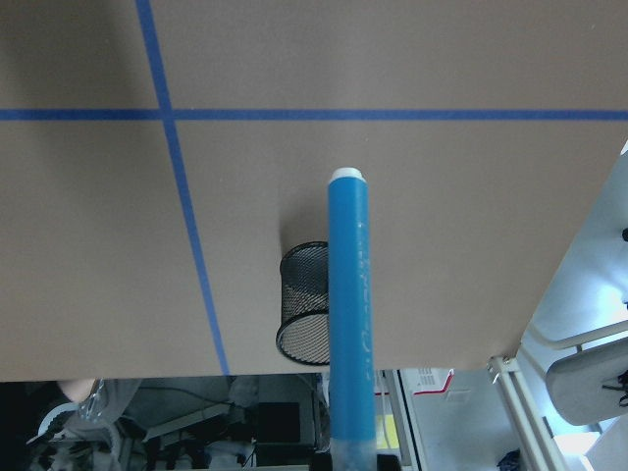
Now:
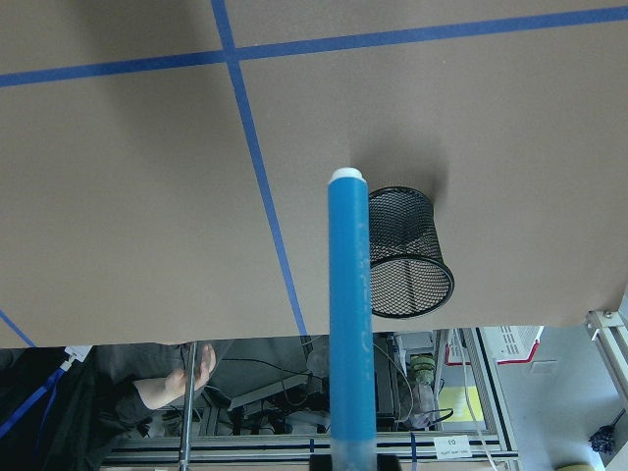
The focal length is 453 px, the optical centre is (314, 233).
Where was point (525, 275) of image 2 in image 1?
[435, 324]
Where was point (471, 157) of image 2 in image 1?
[389, 220]
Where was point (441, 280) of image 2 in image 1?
hidden
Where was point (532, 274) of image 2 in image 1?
[441, 324]
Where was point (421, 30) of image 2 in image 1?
[347, 111]
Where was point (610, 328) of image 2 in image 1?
[509, 373]
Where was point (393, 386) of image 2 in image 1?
[316, 416]
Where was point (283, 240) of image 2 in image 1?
[209, 285]
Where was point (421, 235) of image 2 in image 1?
hidden
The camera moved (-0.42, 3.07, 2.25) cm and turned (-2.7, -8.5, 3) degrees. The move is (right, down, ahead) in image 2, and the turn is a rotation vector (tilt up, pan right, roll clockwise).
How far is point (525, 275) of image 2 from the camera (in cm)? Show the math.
Same point in image 1: (435, 324)
Lens distortion: small
With the camera's turn undone = (435, 324) rotated by (2.7, 8.5, -3) degrees = (514, 298)
Parallax in y = 298 - 275 = 23 px
Pixels from centre = 298 - 233 = 65 px
Depth = (focal length * move down - pixels from centre * move ahead) / parallax = (453 * 3.07 - 65 * 2.25) / 23 = (1390.71 - 146.25) / 23 = 1244.46 / 23 = 54.1 cm
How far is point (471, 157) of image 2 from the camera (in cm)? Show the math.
Same point in image 1: (389, 220)
Lens distortion: small
With the camera's turn undone = (389, 220) rotated by (2.7, 8.5, -3) degrees = (459, 192)
Parallax in y = 192 - 157 = 35 px
Pixels from centre = 192 - 233 = -41 px
Depth = (focal length * move down - pixels from centre * move ahead) / parallax = (453 * 3.07 - (-41) * 2.25) / 35 = (1390.71 - (-92.25)) / 35 = 1482.96 / 35 = 42.4 cm
